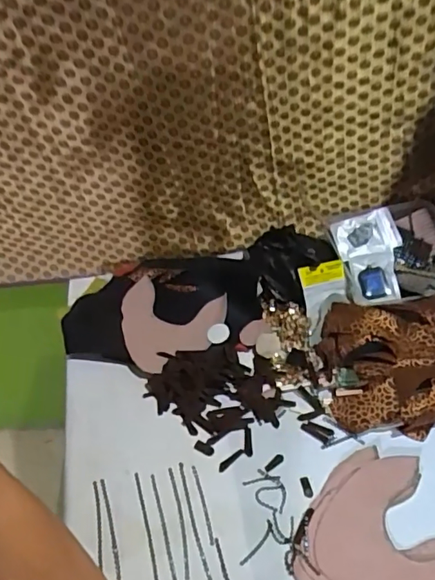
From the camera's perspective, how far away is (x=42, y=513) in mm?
373

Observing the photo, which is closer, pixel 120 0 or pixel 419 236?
pixel 120 0

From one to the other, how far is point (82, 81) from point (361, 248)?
50.2 cm

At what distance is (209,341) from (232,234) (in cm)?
29.0

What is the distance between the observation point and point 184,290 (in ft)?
2.81

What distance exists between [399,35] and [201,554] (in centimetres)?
74.8

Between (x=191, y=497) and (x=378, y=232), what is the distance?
50.9cm

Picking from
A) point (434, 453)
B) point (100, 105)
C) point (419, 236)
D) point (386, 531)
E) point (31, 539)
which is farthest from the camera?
point (419, 236)

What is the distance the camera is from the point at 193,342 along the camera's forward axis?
775 mm

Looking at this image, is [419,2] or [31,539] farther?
[419,2]

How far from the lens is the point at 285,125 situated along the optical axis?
816 mm

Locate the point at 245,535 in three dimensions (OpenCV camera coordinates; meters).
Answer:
(0.034, 0.301, 0.612)

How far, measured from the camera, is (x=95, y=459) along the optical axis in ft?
2.17

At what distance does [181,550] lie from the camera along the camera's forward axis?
0.60 metres

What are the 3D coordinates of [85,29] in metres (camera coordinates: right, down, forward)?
(-0.176, -0.345, 0.660)

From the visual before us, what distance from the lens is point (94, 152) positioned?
824 millimetres

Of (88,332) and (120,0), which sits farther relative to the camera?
(88,332)

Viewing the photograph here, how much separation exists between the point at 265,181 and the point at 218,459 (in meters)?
0.49

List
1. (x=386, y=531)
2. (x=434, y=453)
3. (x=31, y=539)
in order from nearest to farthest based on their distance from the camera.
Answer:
(x=31, y=539) → (x=386, y=531) → (x=434, y=453)

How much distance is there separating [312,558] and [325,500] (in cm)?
7.0

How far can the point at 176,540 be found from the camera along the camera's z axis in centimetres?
61.3

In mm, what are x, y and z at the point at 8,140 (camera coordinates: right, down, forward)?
(-332, -237, 785)

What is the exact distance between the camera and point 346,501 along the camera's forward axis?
62.5cm
